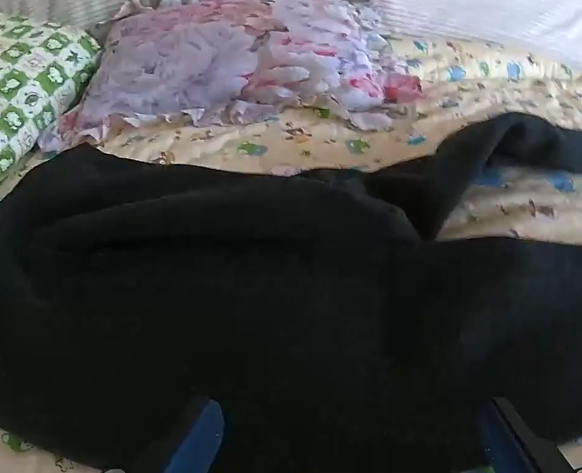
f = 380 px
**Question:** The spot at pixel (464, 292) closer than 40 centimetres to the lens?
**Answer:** Yes.

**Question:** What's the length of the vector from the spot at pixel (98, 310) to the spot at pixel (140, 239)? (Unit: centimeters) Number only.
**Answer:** 5.6

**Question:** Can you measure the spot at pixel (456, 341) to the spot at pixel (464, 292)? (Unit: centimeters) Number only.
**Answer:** 3.3

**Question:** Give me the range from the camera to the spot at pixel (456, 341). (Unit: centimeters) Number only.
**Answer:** 16.5

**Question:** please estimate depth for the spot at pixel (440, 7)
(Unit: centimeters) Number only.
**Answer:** 53.2

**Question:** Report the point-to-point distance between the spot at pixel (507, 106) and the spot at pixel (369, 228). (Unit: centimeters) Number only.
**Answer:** 34.8

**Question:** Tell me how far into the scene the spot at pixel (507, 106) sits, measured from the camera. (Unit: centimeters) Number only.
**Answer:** 41.7

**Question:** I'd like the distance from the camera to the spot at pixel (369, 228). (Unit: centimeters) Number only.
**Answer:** 21.9

